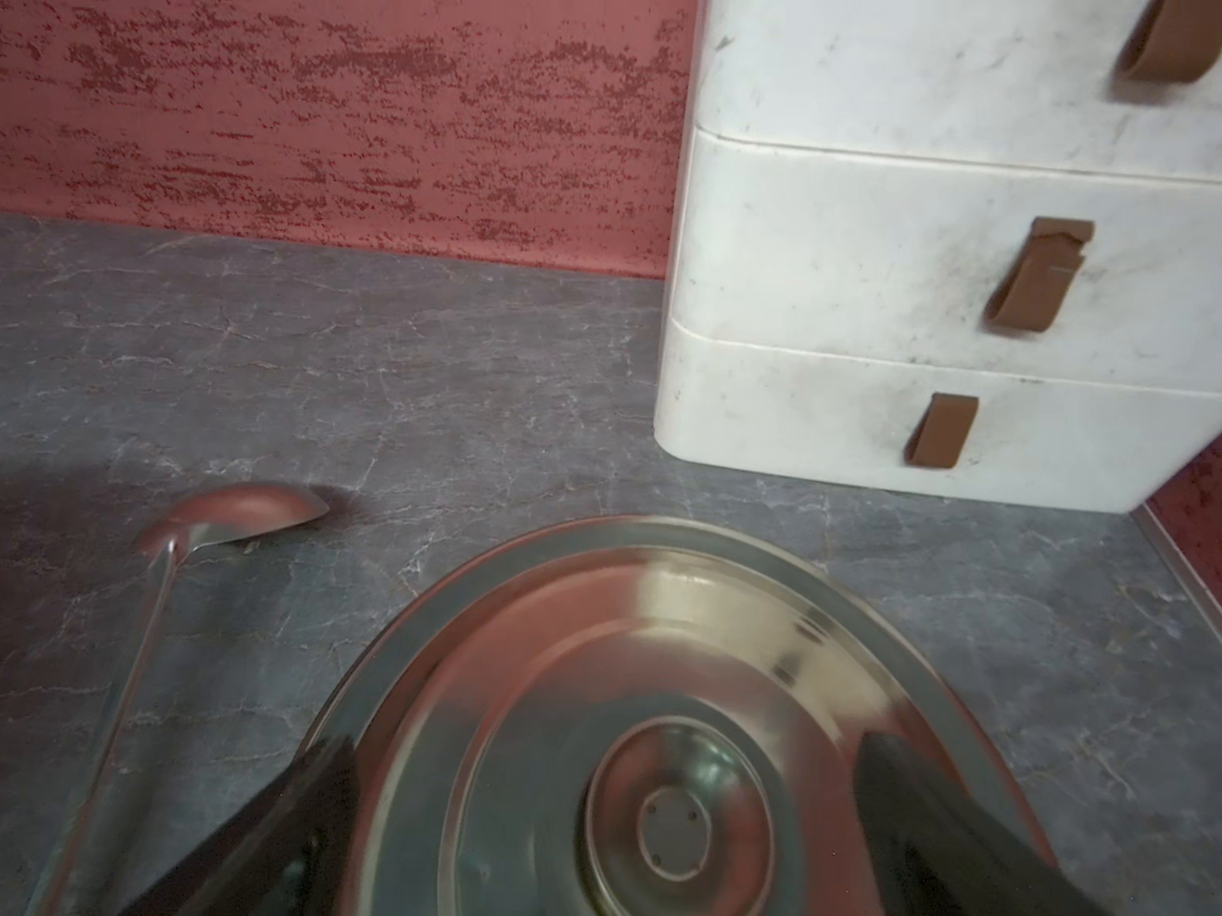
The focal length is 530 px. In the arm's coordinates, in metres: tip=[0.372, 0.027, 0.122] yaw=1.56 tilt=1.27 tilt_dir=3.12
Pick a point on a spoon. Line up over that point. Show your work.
Spoon: pixel (132, 682)
Where the gripper would land: (594, 879)
Gap right in the picture ≈ -0.184 m
Gap up in the picture ≈ 0.061 m
Picture right, in the arm's axes = (cos(yaw), sin(yaw)) = (cos(1.56), sin(1.56)) = (0.011, 1.000)
Picture up, in the arm's axes = (-sin(yaw), cos(yaw)) = (-1.000, 0.011)
Move = gap right × picture right + gap up × picture up = -0.184 × (0.011, 1.000) + 0.061 × (-1.000, 0.011) = (-0.063, -0.183) m
New position = tip + move = (0.372, 0.027) + (-0.063, -0.183) = (0.309, -0.156) m
Length of the move = √((-0.063)² + (-0.183)²) = 0.194 m
Lined up before the move (within 0.02 m)? 0.194 ≥ 0.02, so no
